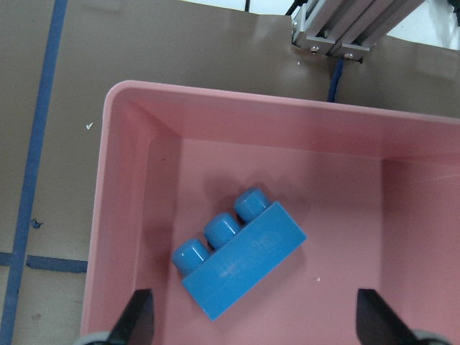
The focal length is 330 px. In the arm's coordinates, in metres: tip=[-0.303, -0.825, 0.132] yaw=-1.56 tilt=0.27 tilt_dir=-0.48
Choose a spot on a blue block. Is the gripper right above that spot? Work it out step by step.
Blue block: at (238, 258)
Spot straight below the gripper: (234, 265)
Gap right in the image ≈ 0.002 m
Gap up in the image ≈ 0.005 m
Image right, in the arm's axes = (cos(yaw), sin(yaw)) = (cos(-1.56), sin(-1.56)) = (0.011, -1.000)
Image up, in the arm's axes = (-sin(yaw), cos(yaw)) = (1.000, 0.011)
Move = gap right × image right + gap up × image up = 0.002 × (0.011, -1.000) + 0.005 × (1.000, 0.011) = (0.005, -0.002) m
Goal = tip + move = (-0.303, -0.825) + (0.005, -0.002) = (-0.298, -0.827) m
Length of the move = √(0.005² + (-0.002)²) = 0.005 m
Lined up (within 0.02 m)? 0.005 < 0.02, so yes
